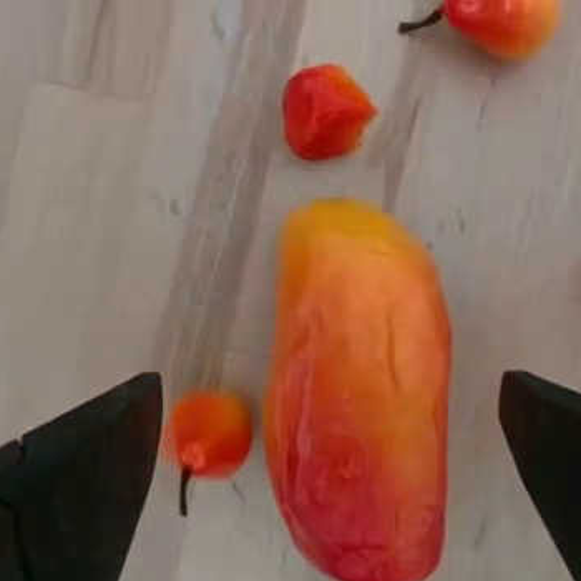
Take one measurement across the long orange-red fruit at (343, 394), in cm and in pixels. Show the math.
True size ≈ 5.1 cm
Opposite edges: (266, 392), (447, 397)
Size in pixels = sqrt((447 - 266)^2 + (397 - 392)^2) = 181 px
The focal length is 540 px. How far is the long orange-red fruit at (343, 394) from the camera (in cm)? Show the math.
Depth = focal length * true size / size in pixels = 540 * 5.1 / 181 = 15.2 cm
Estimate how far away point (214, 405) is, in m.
0.181
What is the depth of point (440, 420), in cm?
14.9
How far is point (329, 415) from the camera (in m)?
0.147
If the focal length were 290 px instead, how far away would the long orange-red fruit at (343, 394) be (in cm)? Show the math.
Depth = focal length * true size / size in pixels = 290 * 5.1 / 181 = 8.2 cm
